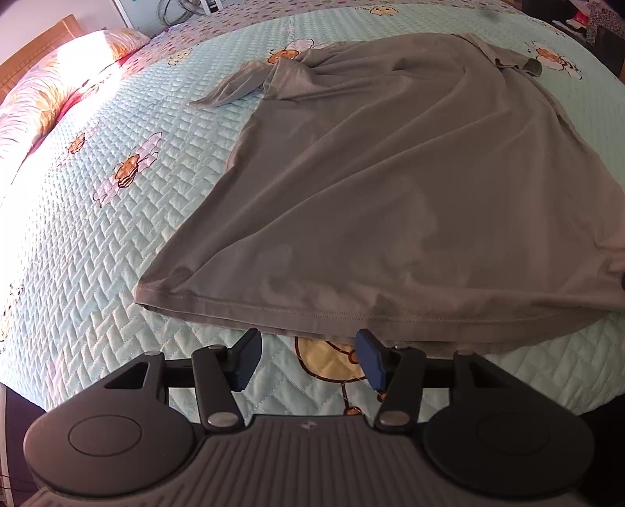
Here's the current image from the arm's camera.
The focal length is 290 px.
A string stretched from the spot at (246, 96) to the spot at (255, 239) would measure 279 mm.
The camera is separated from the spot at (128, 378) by 75 mm.
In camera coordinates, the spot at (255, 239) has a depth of 228 mm.
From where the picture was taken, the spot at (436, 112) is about 255 mm away.
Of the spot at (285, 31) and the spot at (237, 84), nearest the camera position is the spot at (237, 84).
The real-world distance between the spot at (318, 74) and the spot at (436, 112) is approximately 177 mm.
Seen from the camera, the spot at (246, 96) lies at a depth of 376 mm.
